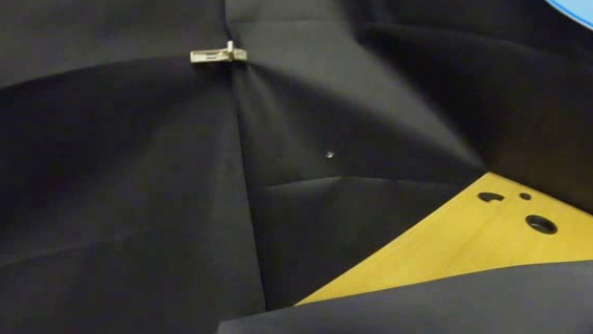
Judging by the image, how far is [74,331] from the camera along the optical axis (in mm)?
441

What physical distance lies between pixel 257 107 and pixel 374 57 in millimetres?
230

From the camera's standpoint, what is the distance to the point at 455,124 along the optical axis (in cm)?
54.6

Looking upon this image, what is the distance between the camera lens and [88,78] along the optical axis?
0.434 meters

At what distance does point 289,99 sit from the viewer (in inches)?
22.70

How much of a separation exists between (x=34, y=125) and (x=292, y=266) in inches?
21.71

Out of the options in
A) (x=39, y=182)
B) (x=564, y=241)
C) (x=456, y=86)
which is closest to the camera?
(x=564, y=241)

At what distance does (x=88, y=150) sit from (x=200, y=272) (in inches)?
12.71

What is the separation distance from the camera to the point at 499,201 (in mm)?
446

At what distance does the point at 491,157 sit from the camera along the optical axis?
20.96 inches

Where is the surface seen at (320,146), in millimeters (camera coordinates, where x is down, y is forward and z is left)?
(-43, 594, -41)

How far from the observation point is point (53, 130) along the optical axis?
16.37 inches

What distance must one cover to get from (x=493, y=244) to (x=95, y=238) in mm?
580

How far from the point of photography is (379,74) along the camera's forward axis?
564 mm

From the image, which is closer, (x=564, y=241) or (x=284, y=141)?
(x=564, y=241)

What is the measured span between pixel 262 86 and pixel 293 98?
0.196 feet

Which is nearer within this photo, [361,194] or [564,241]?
[564,241]

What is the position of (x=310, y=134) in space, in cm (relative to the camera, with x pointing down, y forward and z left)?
(-6.6, 59.0, -2.4)

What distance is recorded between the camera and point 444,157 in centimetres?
56.5

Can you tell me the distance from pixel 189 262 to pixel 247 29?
19.12 inches

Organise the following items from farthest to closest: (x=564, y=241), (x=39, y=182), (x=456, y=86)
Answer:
(x=456, y=86) → (x=39, y=182) → (x=564, y=241)

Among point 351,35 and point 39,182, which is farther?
point 351,35

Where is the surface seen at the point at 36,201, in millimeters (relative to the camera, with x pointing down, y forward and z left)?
(32, 409, 405)
